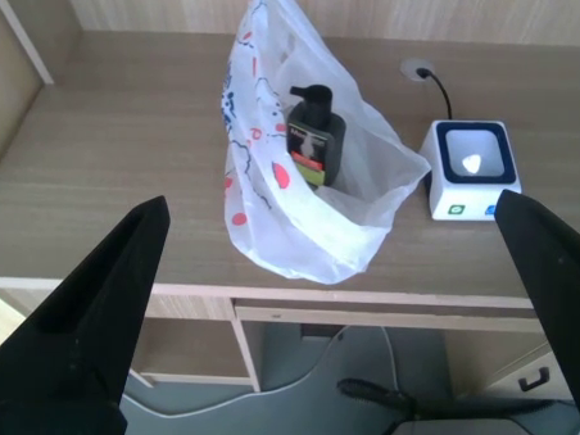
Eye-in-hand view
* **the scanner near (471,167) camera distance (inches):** 19.2
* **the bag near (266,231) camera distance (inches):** 17.3
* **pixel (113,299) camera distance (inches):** 3.5
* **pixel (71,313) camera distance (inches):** 3.3
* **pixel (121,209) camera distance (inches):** 20.2
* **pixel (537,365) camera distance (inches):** 29.7
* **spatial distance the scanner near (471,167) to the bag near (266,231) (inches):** 9.7
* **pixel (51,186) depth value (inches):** 20.9
